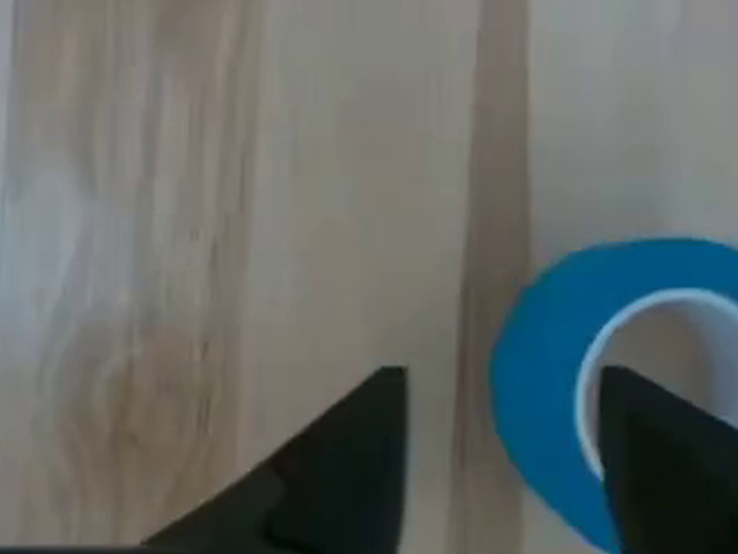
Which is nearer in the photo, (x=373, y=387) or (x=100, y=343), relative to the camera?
(x=373, y=387)

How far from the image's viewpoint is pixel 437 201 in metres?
0.155

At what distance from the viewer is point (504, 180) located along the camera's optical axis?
0.156m

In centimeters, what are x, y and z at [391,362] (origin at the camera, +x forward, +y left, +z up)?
(15.4, -0.5, -1.7)

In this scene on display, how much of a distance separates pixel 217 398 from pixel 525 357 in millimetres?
61

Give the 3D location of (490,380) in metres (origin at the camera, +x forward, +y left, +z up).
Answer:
(0.150, -0.025, -0.021)

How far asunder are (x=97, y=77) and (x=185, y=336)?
5.3cm

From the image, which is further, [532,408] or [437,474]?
[437,474]

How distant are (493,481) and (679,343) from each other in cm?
5.1

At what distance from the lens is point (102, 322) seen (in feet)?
0.490

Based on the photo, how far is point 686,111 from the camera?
0.521 feet

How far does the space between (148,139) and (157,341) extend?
4.0cm

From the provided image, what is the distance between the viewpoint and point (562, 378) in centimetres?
13.2

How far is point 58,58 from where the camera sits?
148mm

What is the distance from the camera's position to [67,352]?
149 mm

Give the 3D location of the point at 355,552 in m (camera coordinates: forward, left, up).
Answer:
(0.069, 0.001, -0.026)

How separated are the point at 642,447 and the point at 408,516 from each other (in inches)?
3.10

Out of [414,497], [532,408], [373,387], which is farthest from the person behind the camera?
[414,497]

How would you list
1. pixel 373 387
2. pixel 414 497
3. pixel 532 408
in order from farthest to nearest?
1. pixel 414 497
2. pixel 532 408
3. pixel 373 387

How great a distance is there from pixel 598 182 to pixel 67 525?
12.7cm

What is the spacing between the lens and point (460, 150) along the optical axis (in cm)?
15.5

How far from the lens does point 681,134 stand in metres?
0.159

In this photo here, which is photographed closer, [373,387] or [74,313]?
[373,387]
